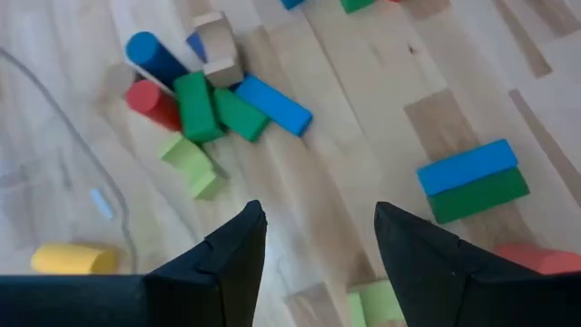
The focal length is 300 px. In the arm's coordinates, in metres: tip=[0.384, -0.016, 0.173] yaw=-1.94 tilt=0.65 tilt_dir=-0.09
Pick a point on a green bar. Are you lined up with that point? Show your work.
Green bar: at (479, 193)
Spot straight below the gripper: (342, 235)
Error right in the image ~ 0.115 m
Error up in the image ~ 0.033 m
Image right, in the arm's axes = (cos(yaw), sin(yaw)) = (cos(-1.94), sin(-1.94)) = (-0.361, -0.933)
Image up, in the arm's axes = (-sin(yaw), cos(yaw)) = (0.933, -0.361)
Move = error right * image right + error up * image up = 0.115 * (-0.361, -0.933) + 0.033 * (0.933, -0.361) = (-0.011, -0.119) m
Goal = tip + move = (0.384, -0.016) + (-0.011, -0.119) = (0.373, -0.135) m
Distance to move = sqrt((-0.011)**2 + (-0.119)**2) = 0.120 m
Lined up (within 0.02 m)? 0.120 >= 0.02, so no
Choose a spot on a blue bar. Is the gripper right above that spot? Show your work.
Blue bar: at (468, 167)
Spot straight below the gripper: (342, 235)
Error right in the image ~ 0.109 m
Error up in the image ~ 0.054 m
Image right, in the arm's axes = (cos(yaw), sin(yaw)) = (cos(-1.94), sin(-1.94)) = (-0.361, -0.933)
Image up, in the arm's axes = (-sin(yaw), cos(yaw)) = (0.933, -0.361)
Move = error right * image right + error up * image up = 0.109 * (-0.361, -0.933) + 0.054 * (0.933, -0.361) = (0.011, -0.121) m
Goal = tip + move = (0.384, -0.016) + (0.011, -0.121) = (0.395, -0.137) m
Distance to move = sqrt(0.011**2 + (-0.121)**2) = 0.121 m
Lined up (within 0.02 m)? 0.121 >= 0.02, so no
